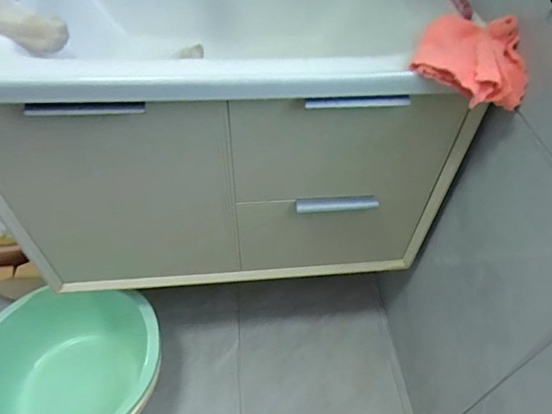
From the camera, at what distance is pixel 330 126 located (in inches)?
25.41

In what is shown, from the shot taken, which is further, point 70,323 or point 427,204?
point 70,323

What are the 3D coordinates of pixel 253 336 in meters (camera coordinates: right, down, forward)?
(-0.060, 0.351, 1.154)

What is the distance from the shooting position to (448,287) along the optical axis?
84.1 centimetres

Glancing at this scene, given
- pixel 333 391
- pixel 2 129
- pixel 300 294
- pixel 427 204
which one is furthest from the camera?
pixel 300 294

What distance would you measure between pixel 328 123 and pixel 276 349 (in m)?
0.722

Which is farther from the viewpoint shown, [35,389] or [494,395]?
[35,389]

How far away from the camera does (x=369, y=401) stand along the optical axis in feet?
3.448

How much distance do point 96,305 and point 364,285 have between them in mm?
725

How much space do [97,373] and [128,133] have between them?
77.4 cm

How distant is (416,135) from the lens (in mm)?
683

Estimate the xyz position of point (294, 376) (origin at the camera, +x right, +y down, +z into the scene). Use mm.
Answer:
(48, 438, 1102)

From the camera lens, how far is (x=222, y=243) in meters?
0.871

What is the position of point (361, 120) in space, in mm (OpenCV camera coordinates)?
(132, -134, 642)

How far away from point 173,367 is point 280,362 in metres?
0.276

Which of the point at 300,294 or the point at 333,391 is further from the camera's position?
the point at 300,294

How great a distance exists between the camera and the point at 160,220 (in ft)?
2.669

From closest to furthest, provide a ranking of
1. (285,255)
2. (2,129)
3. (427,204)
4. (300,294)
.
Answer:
(2,129) → (427,204) → (285,255) → (300,294)

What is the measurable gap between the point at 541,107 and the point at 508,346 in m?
0.361

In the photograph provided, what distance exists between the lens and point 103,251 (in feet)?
2.790

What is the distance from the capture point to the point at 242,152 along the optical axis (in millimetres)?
667

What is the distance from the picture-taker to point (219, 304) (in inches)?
45.95

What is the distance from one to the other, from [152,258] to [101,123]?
37.1 cm
